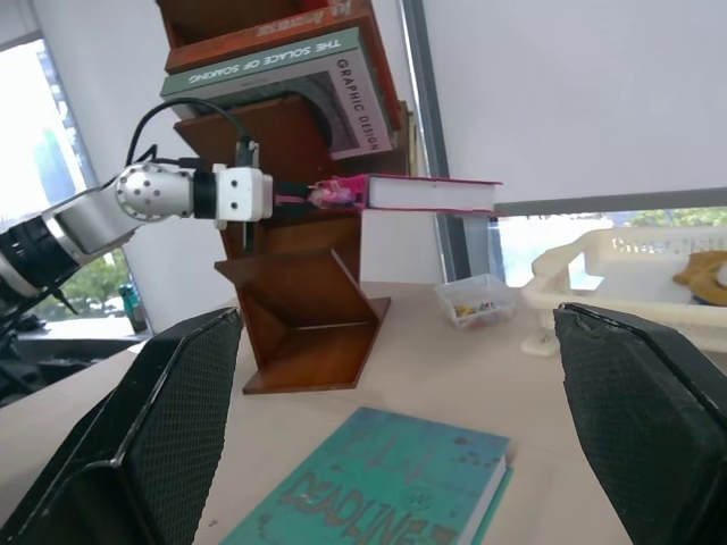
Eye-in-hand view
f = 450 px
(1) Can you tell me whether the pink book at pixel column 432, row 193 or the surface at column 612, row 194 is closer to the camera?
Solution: pink book at pixel column 432, row 193
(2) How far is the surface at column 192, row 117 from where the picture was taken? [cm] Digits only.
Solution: 51.6
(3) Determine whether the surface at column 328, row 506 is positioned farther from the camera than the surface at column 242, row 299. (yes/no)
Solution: No
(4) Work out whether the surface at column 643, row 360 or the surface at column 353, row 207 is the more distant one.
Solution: surface at column 353, row 207
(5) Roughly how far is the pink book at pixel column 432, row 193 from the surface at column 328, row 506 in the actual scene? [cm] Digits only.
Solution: 30.6
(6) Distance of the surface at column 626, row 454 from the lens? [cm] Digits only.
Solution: 7.3
